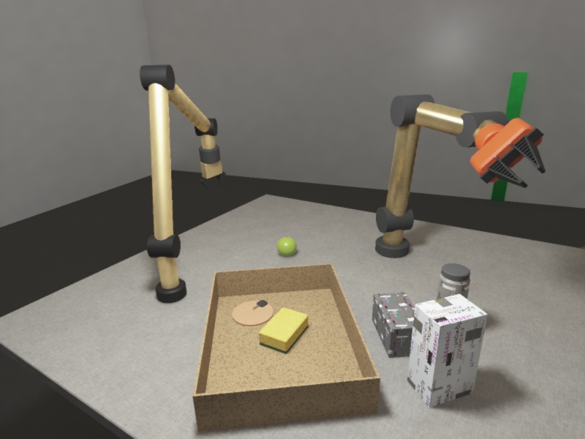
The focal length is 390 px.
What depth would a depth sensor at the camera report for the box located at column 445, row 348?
Depth: 62.2 cm.
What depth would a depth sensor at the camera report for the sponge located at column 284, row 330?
Depth: 81.0 cm.
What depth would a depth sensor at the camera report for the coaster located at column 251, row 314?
Depth: 91.3 cm.
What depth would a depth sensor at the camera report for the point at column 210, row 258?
Depth: 120.8 cm.
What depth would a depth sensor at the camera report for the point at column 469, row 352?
Depth: 64.5 cm.
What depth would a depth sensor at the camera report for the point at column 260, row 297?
Depth: 99.0 cm.
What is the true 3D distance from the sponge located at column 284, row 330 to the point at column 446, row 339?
32.9 cm or so.
